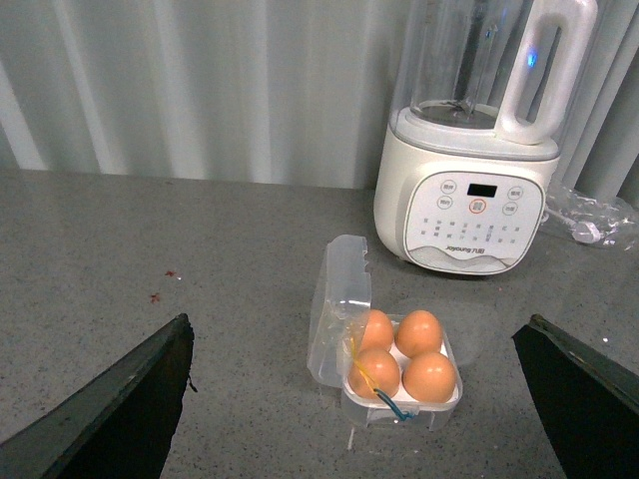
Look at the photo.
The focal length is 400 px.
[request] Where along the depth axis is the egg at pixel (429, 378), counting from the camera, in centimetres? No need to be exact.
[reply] about 31 centimetres
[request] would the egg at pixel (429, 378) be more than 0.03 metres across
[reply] yes
